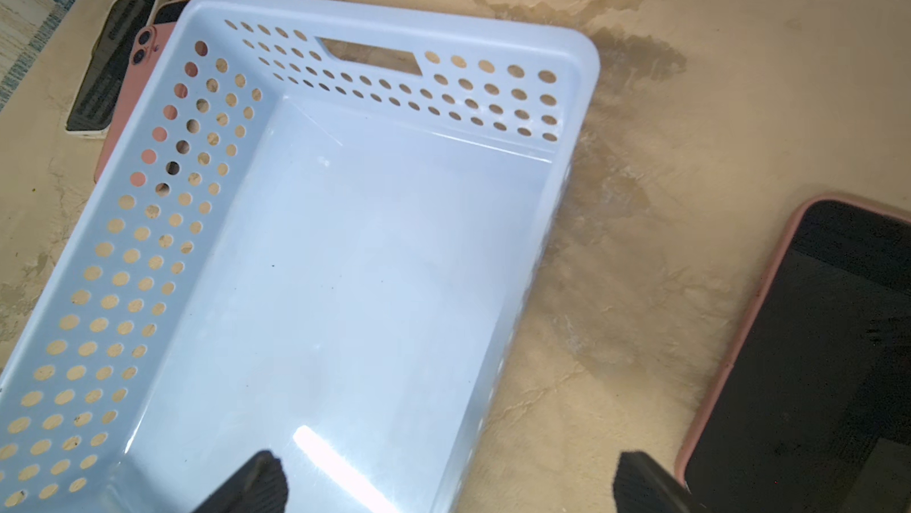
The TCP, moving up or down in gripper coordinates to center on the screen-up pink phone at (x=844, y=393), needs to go 0.037 meters down.
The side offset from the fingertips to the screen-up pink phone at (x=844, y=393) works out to 0.173 meters to the right.
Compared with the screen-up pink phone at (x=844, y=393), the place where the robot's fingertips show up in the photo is lower.
